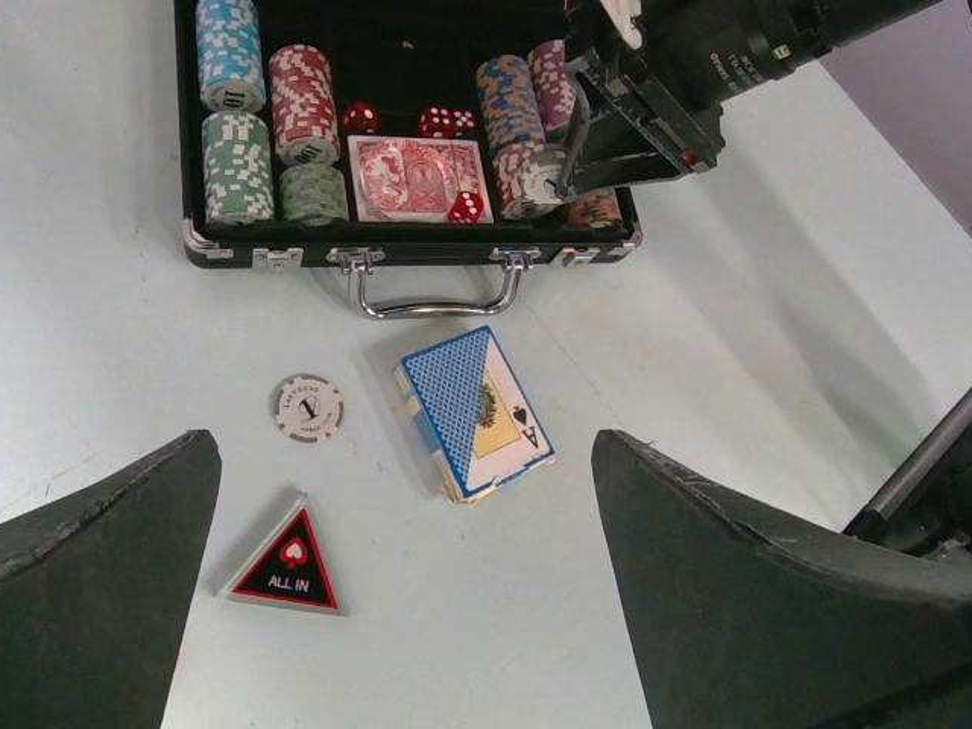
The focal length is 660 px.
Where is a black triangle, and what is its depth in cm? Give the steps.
Location: (286, 577)
Edges: (284, 602), (300, 510)
Apparent size = √((300 − 284)² + (602 − 510)²) = 93 px
True size ≈ 4.7 cm
Depth = focal length × true size ÷ apparent size = 660 × 4.7 ÷ 93 = 33.4 cm
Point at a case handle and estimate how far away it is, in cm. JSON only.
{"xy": [354, 258], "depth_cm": 38.6}
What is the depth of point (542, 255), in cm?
43.2
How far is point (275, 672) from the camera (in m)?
0.33
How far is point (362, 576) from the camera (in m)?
0.36
